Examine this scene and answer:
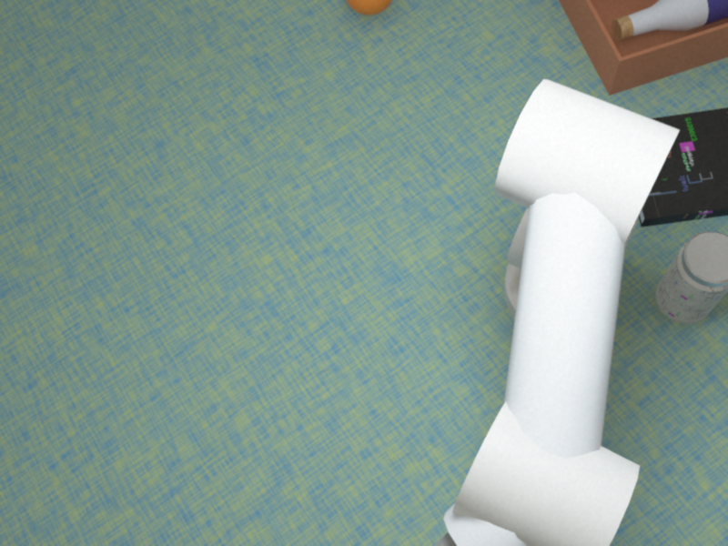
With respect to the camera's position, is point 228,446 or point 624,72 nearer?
point 228,446

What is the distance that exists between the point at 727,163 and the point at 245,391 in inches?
26.47

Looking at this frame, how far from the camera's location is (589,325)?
58.4cm

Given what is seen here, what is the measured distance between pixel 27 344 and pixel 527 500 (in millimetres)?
738

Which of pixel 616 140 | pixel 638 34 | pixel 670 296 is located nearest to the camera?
pixel 616 140

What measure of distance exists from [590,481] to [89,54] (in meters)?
1.00

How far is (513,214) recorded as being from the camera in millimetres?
1056

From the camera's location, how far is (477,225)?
1.05 meters

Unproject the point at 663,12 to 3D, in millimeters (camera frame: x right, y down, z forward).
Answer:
(405, -352, 1094)

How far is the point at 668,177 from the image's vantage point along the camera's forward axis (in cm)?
103.0

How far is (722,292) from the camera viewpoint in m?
0.88

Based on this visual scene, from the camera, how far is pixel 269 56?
1.20m

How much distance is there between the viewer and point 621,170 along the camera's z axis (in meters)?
0.57

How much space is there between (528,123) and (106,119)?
2.548ft

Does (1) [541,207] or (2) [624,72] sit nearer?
(1) [541,207]

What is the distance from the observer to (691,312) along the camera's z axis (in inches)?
36.89

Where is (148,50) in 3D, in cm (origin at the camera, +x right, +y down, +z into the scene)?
(-32.4, -33.5, 122.2)
